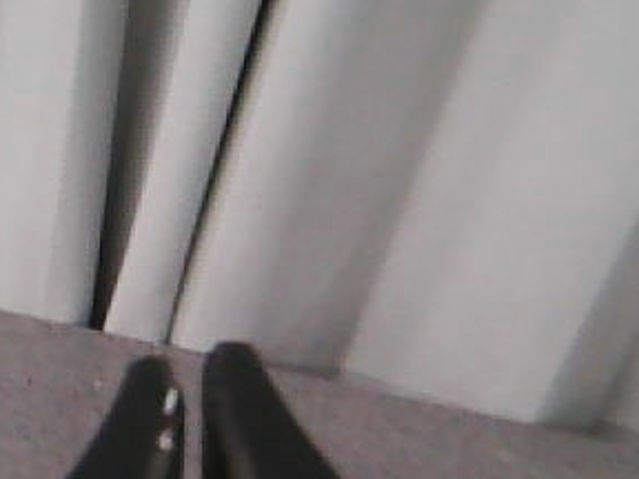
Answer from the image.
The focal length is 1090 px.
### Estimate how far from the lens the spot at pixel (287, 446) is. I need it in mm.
93 mm

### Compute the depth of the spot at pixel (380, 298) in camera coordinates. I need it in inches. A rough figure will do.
29 in

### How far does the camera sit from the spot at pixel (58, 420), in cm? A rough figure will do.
63 cm

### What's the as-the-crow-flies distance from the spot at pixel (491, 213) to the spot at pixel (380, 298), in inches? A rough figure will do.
4 in

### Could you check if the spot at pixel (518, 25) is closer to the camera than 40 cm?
no

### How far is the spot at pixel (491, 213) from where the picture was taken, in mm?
667 mm

